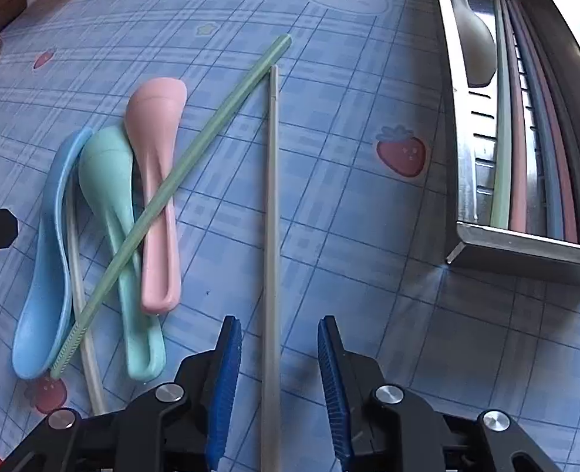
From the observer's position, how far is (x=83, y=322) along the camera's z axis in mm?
138

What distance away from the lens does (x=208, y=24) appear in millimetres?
226

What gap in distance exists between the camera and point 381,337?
0.437 feet

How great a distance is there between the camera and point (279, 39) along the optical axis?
201mm

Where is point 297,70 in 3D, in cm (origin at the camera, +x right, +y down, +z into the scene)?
(0.5, -9.6, 19.4)

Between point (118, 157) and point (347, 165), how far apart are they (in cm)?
11.2

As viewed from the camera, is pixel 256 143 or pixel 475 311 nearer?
pixel 475 311

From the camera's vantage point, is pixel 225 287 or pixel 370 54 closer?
pixel 225 287

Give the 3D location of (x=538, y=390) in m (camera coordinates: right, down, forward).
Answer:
(0.104, 0.064, 0.114)

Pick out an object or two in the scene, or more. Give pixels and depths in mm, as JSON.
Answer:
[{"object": "cream chopstick", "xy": [271, 289], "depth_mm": 142}, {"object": "steel divided tray", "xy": [468, 148], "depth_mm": 115}]

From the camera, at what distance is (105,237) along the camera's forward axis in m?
0.164

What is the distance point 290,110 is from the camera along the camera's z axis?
7.17 inches

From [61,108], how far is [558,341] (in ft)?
1.080

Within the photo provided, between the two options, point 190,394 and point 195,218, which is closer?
point 190,394

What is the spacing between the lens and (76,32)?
0.851 feet

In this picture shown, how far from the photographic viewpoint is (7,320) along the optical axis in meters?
0.152

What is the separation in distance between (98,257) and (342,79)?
161 mm

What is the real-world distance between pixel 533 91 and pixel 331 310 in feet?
0.587
